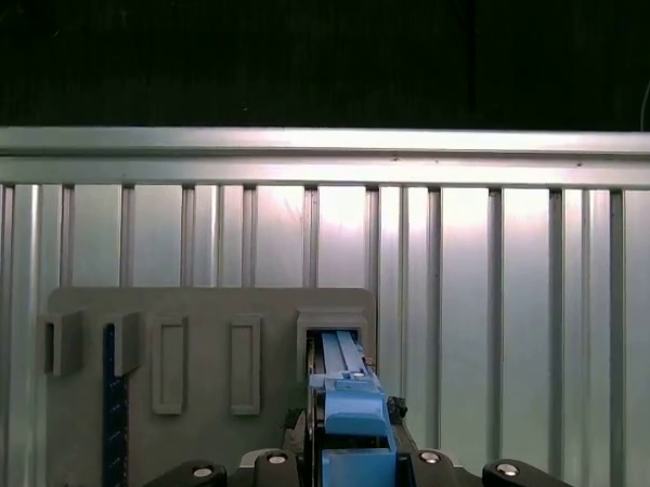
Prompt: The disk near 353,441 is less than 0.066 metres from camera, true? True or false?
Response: false

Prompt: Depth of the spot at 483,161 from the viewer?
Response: roughly 0.278 metres

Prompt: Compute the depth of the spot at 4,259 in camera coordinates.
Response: roughly 0.272 metres

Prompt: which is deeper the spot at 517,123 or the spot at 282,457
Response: the spot at 517,123

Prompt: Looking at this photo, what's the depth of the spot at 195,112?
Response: roughly 1.067 metres

